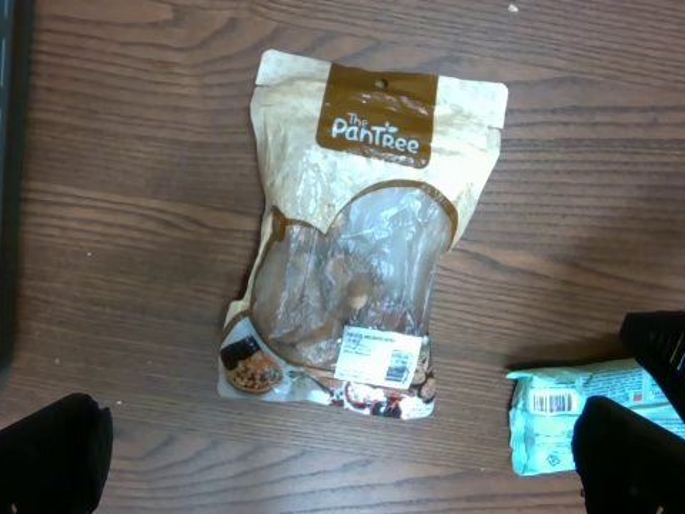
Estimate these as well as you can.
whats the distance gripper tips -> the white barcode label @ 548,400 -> 26.6 centimeters
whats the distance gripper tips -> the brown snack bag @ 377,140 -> 21.4 centimeters
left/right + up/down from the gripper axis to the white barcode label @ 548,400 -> right by 14.7 centimeters; down by 14.9 centimeters
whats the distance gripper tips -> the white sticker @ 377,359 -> 19.9 centimeters
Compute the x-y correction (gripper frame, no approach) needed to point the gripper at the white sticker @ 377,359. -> right by 3.0 centimeters; down by 11.1 centimeters
